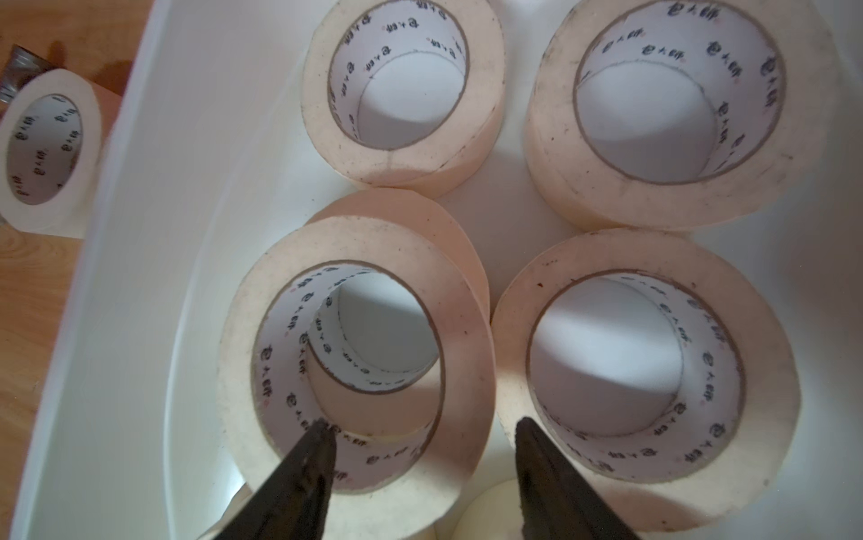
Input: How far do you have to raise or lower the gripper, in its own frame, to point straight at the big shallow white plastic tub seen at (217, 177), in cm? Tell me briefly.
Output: The gripper should go 5 centimetres up.
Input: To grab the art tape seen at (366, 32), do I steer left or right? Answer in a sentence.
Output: The lateral correction needed for the art tape seen at (366, 32) is to the left.
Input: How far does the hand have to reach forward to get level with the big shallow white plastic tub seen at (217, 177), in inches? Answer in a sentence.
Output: Projected onto the approach axis, the distance from the fingertips to the big shallow white plastic tub seen at (217, 177) comes to 5 inches.
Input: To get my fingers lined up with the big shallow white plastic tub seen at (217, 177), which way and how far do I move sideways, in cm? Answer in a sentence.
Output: To be in line with the big shallow white plastic tub seen at (217, 177), the fingertips should slide 13 centimetres left.
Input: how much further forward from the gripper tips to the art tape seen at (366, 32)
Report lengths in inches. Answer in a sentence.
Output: To be level with the art tape seen at (366, 32), the gripper must still advance 6 inches.
